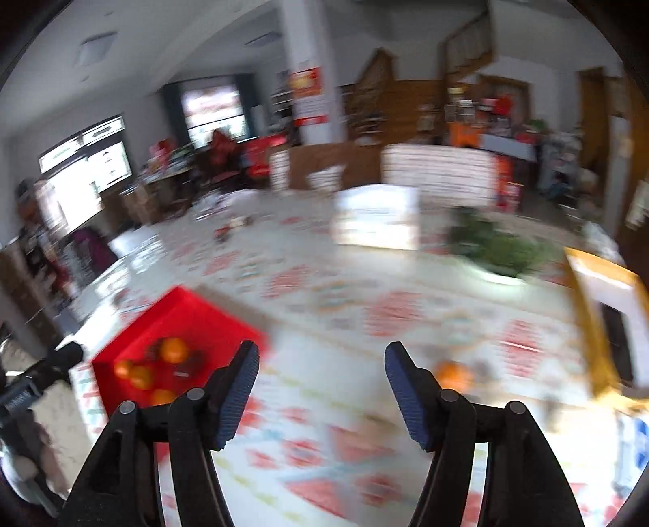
Question: the camera and the spot at 233,76 more than 3m apart? (yes/no)
Answer: yes

Question: What's the 3D distance the blurred orange at 454,373 to the tray at 190,320?
Answer: roughly 0.380m

Question: i need the depth for the blurred orange at 454,373
Answer: roughly 0.200m

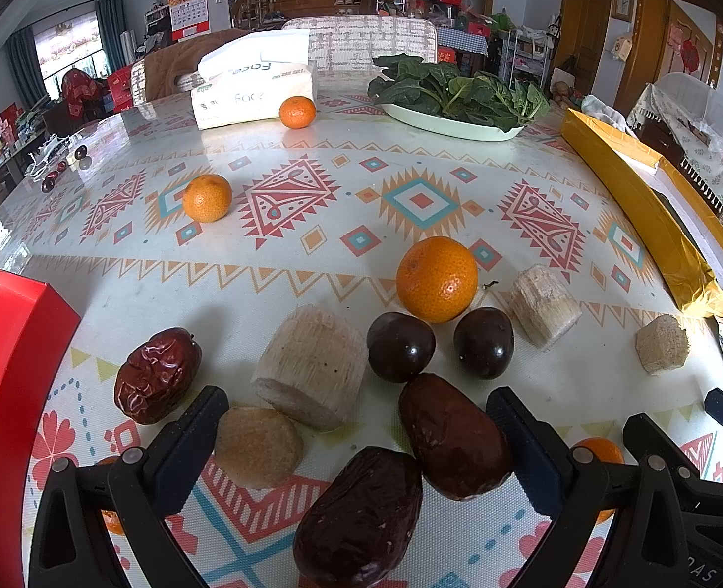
Question: the camera and the round sugarcane slice at 255,446 more than 0.12m apart? (yes/no)
Answer: no

Question: What's the 3D distance the round sugarcane slice at 255,446 to the red date at 159,374?
Answer: roughly 0.047m

Question: i need the depth for the red date at 159,374
Answer: roughly 0.094m

